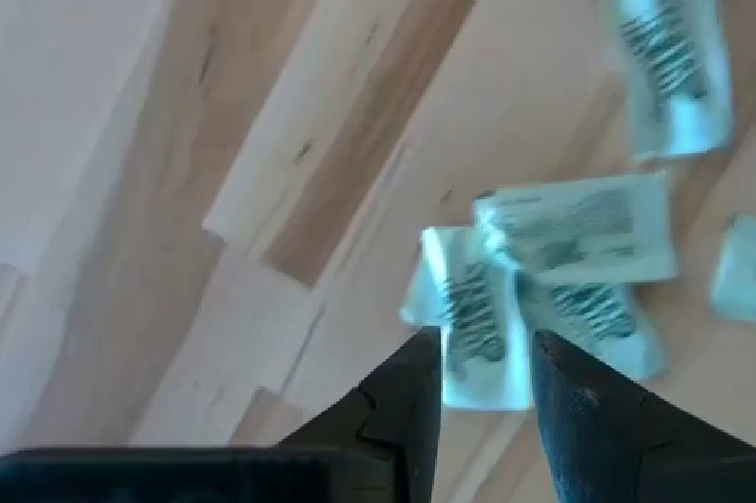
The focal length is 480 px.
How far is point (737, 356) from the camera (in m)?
0.167
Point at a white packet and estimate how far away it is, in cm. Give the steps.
Pixel: (669, 30)
Endpoints: (627, 81), (728, 64)
Size in the image = √((728 - 627)² + (81 - 64)²) = 102 px
Real size ≈ 3.1 cm
Depth = focal length · real size / size in the image = 480 · 3.1 / 102 = 14.6 cm
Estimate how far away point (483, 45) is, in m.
0.155
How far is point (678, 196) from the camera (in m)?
0.160
